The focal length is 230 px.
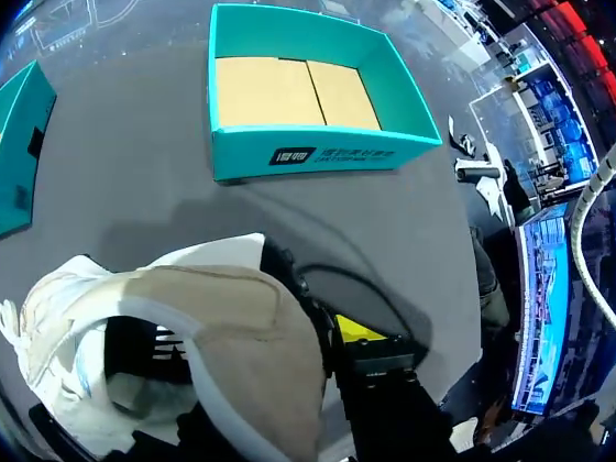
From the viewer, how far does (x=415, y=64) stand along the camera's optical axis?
2.07 meters

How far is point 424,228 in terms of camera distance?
48.1 cm

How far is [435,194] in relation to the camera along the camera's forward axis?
1.695 feet

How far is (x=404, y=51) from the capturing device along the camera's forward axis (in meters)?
2.06

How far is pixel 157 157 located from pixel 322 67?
40.1 cm

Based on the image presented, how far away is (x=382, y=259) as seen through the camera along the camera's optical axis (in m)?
0.42

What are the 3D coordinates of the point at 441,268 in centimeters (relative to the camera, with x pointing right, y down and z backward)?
(31.7, 9.0, -48.6)

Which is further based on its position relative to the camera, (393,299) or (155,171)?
(393,299)

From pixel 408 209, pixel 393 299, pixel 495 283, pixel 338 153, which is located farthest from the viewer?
pixel 495 283

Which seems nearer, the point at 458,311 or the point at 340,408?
the point at 340,408

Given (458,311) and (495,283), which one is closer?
(458,311)

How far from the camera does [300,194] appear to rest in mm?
385

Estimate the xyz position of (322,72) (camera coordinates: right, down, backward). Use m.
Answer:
(0.031, -0.361, -0.441)

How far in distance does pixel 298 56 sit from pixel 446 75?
337.0 centimetres

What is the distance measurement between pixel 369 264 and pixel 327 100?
1.111 feet

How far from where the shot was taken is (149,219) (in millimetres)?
291

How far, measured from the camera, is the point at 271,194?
36.7cm

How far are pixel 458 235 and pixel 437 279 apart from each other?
6.08 inches

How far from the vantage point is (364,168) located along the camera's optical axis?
430mm

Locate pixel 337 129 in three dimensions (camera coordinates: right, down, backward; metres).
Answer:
(0.034, -0.122, -0.261)

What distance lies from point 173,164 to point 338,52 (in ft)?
1.39

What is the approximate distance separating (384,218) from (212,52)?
40.9 centimetres

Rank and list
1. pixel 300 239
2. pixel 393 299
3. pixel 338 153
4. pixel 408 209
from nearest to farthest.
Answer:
1. pixel 338 153
2. pixel 300 239
3. pixel 393 299
4. pixel 408 209
